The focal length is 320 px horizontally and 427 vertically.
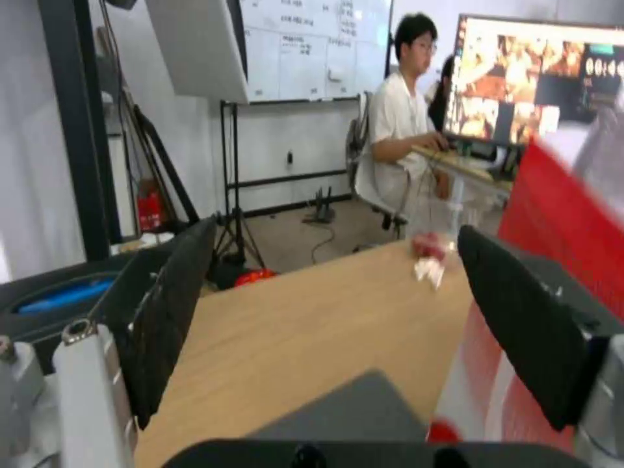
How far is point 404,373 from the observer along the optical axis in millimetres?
464

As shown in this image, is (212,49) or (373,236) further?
(373,236)

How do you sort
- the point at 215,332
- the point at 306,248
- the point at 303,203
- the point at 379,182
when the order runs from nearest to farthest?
the point at 215,332
the point at 379,182
the point at 306,248
the point at 303,203

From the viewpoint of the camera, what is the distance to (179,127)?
8.479 feet

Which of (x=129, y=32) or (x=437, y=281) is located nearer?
(x=437, y=281)

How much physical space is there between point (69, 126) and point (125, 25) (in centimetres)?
218.5

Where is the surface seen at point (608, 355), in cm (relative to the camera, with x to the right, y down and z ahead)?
(7.0, 2.1, 7.3)

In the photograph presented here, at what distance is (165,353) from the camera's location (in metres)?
0.09

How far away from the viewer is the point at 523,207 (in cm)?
20.7

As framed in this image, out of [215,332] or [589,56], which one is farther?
[589,56]

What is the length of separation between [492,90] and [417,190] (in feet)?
1.84

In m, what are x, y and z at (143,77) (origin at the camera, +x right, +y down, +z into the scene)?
(-1.274, -0.904, 2.374)

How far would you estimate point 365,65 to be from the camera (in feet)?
10.33

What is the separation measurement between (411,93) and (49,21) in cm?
194.1

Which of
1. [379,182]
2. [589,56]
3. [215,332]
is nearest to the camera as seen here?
[215,332]

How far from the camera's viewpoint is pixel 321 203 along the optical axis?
2875 millimetres

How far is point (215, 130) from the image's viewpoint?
272.2cm

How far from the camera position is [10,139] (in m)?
0.49

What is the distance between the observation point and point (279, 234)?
248.0 centimetres

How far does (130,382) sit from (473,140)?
4.834ft

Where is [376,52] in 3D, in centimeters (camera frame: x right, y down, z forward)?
(66.3, -139.3, 317.0)

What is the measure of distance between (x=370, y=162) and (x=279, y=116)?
1.29 m

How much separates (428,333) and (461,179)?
1.02 meters
